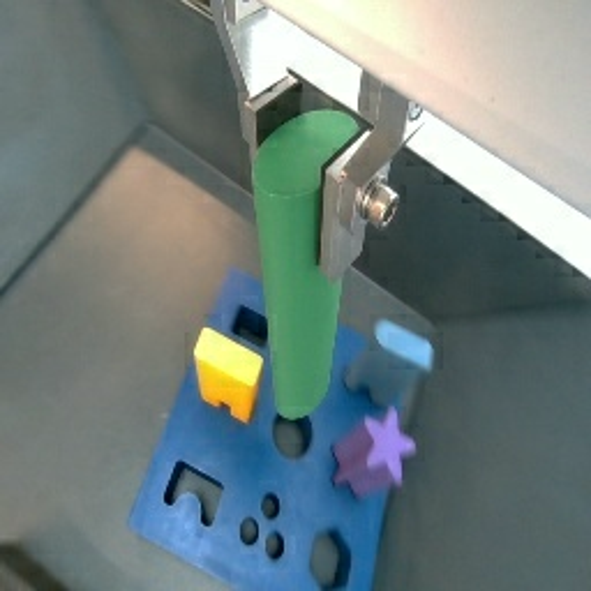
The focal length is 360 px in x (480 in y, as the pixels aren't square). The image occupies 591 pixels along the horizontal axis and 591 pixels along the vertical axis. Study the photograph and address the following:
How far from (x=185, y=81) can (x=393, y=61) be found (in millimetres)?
489

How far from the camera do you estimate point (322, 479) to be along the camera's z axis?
368mm

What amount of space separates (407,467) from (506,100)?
416 millimetres

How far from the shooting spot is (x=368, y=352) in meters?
0.340

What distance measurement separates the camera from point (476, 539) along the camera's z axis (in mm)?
342

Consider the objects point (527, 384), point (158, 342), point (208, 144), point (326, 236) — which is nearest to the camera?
point (326, 236)

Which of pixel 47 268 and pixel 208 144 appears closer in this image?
pixel 47 268

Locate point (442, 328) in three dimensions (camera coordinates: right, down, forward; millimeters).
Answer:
(213, 35, 500)

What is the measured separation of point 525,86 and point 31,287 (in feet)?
1.714

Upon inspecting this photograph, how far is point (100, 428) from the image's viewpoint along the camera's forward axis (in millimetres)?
399

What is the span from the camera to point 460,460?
15.34 inches

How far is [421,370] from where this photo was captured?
32.2 cm

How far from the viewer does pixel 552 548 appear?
305 mm

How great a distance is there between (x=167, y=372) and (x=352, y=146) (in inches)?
14.62

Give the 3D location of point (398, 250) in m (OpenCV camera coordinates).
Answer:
(0.145, -0.045, 0.478)

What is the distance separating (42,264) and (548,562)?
587mm

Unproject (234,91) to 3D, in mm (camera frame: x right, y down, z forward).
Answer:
(-71, -201, 470)

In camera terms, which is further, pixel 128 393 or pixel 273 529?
pixel 128 393

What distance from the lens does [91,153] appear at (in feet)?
1.652

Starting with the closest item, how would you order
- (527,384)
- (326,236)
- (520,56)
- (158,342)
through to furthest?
(520,56)
(326,236)
(527,384)
(158,342)

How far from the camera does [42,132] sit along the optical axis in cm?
45.9

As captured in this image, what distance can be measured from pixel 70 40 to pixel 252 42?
0.494m

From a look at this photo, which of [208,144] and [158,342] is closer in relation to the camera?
[158,342]
